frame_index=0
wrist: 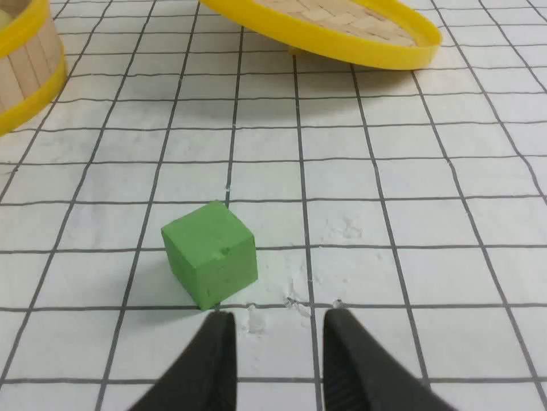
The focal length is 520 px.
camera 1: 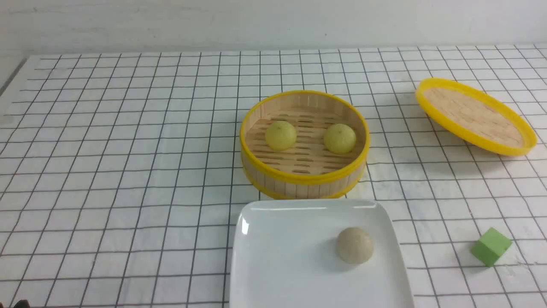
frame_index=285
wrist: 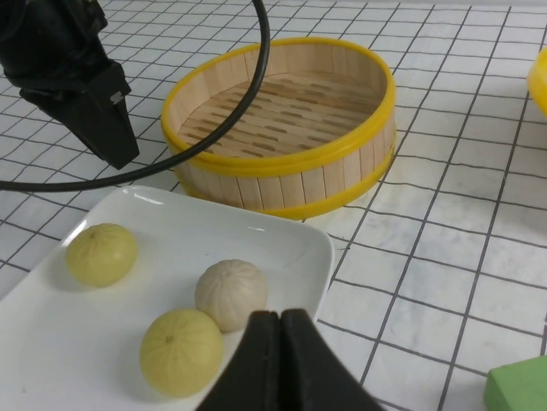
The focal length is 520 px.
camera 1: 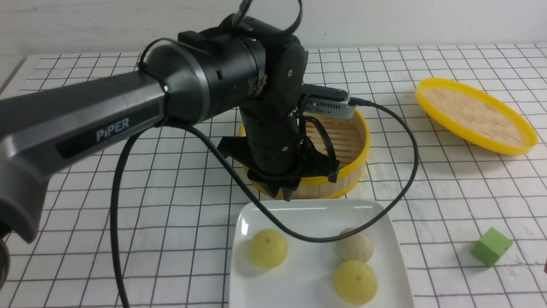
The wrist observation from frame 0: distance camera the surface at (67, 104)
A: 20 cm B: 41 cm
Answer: B
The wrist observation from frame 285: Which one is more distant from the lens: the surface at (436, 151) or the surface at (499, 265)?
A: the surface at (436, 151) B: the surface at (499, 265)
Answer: A
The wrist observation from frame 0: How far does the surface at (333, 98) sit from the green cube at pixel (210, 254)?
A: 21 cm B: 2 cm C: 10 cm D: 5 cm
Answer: A
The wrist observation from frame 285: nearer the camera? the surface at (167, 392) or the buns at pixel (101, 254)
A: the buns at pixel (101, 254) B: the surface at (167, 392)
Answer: B
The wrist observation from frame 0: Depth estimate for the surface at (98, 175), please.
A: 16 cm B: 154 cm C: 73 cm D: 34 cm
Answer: D
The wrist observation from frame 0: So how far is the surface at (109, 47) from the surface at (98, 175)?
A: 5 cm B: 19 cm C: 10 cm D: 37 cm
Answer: B
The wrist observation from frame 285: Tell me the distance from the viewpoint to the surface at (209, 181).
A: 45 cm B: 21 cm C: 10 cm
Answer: A
